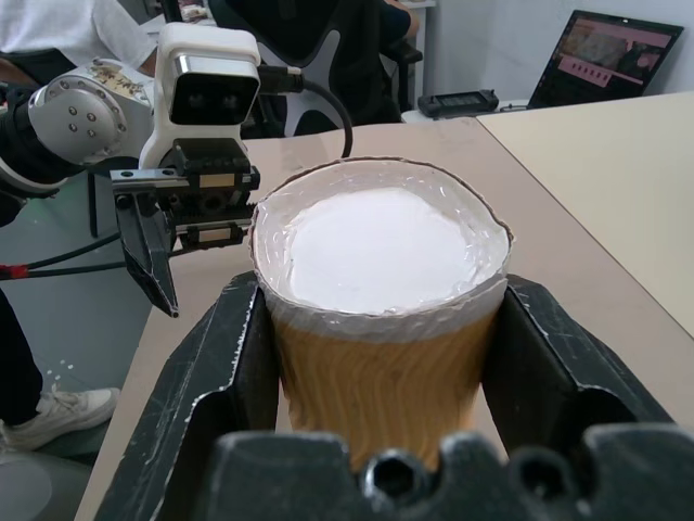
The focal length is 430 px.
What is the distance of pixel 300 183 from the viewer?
0.105 meters

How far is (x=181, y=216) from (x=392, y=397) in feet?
0.621

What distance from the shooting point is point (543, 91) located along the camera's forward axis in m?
1.058

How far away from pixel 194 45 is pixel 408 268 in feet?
0.547

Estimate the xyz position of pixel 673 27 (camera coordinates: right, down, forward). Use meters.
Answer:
(0.596, -0.410, 0.766)

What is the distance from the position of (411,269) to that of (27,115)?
0.308 meters

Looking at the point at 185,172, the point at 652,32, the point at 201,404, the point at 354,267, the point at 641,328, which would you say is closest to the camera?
the point at 201,404

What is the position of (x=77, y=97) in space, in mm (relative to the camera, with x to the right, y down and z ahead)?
(-164, -99, 264)

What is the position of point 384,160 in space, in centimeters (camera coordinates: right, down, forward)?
(1.1, -2.5, 11.0)

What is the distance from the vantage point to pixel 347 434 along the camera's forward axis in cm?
8.3

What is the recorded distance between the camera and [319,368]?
77mm

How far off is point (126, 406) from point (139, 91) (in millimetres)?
201

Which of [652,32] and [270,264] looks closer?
[270,264]

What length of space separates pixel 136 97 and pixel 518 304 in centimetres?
27.8

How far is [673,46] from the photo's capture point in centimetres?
78.4

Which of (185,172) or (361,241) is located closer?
(361,241)

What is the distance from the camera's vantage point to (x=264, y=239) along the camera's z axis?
0.091 metres

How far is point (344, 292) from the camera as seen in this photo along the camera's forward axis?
2.98 inches

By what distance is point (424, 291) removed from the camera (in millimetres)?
74

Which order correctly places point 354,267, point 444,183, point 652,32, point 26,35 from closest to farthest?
point 354,267 → point 444,183 → point 652,32 → point 26,35

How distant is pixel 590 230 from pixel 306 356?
39.4cm

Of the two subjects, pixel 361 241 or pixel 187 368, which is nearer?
pixel 187 368

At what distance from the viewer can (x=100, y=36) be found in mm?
1086
